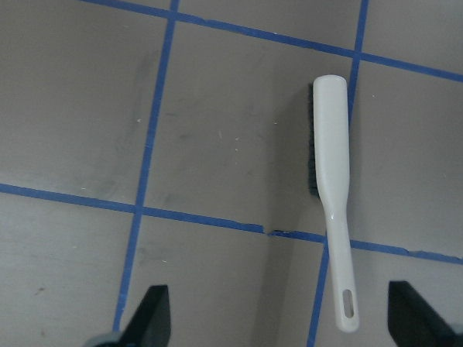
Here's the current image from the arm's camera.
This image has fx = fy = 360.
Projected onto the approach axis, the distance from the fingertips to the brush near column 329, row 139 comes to 0.258 meters.
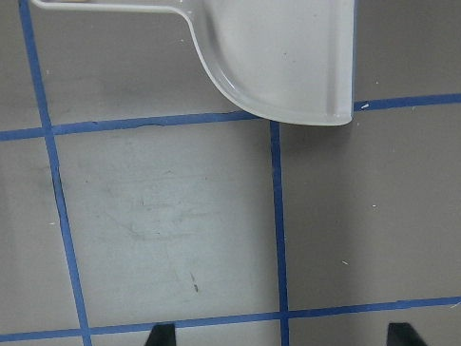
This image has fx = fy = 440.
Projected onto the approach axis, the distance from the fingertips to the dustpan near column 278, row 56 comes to 0.330 meters.
